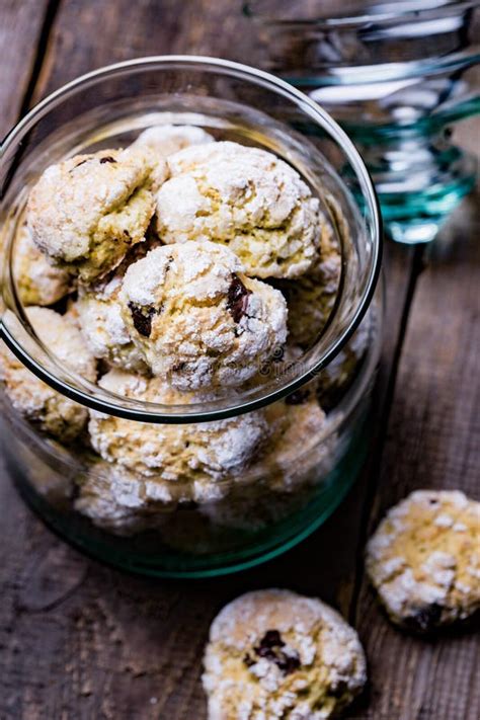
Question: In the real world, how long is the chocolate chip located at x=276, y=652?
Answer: 1.3 centimetres

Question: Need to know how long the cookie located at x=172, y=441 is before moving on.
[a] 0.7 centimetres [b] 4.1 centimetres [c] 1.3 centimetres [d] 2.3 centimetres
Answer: b

